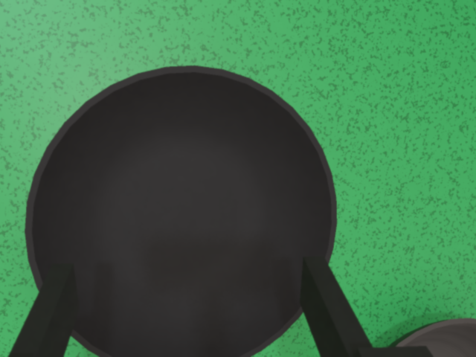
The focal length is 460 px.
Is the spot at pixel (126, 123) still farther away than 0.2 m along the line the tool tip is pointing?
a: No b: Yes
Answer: a
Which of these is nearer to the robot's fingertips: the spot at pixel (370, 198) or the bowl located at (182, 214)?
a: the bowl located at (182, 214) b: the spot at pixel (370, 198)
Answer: a
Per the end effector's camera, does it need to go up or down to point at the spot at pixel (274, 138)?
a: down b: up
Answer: b
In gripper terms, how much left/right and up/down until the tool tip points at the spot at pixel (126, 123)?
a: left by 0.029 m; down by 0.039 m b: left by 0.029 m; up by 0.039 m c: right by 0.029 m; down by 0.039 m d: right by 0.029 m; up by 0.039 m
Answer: b
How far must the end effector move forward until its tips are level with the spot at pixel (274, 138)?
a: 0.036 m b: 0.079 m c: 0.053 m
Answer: b
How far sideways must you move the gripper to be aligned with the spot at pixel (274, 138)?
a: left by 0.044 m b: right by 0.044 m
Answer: b
